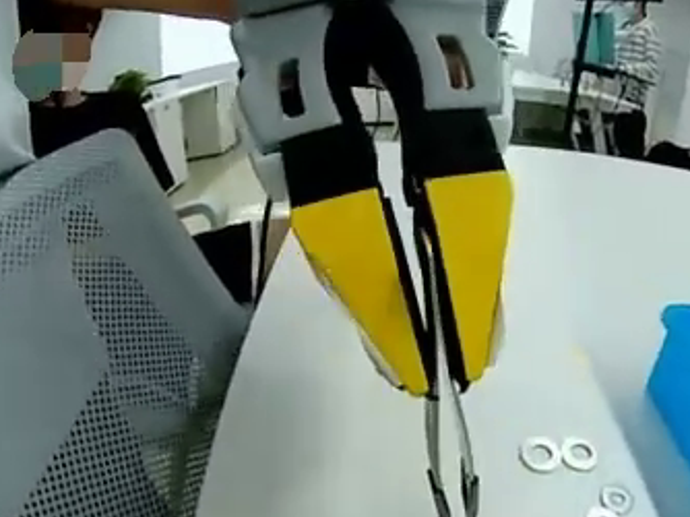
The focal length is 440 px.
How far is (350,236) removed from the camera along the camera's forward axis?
0.094m

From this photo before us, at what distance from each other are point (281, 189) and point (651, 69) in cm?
227.0

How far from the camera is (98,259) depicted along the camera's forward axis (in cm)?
22.3

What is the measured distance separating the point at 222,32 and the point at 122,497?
16.248ft

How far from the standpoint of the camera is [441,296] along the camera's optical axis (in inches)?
3.62

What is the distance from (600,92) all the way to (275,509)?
2326mm

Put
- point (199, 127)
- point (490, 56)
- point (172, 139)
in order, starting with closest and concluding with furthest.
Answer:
point (490, 56)
point (172, 139)
point (199, 127)

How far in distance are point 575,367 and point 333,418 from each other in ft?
0.453

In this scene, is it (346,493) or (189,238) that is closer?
(346,493)

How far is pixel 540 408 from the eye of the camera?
7.57 inches

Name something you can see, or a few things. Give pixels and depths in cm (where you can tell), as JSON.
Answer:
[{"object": "washers", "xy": [542, 455], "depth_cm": 16.7}, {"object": "grey mesh chair", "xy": [13, 478]}]

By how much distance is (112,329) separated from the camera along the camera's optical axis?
0.721 feet

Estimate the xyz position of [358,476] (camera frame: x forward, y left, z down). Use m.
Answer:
(0.172, -0.003, 0.092)

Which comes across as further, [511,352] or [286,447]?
[511,352]

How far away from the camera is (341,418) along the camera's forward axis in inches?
8.01

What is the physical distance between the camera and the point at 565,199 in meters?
0.456

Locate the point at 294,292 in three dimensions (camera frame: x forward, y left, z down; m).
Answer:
(0.311, 0.036, 0.023)

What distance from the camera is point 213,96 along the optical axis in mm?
3829
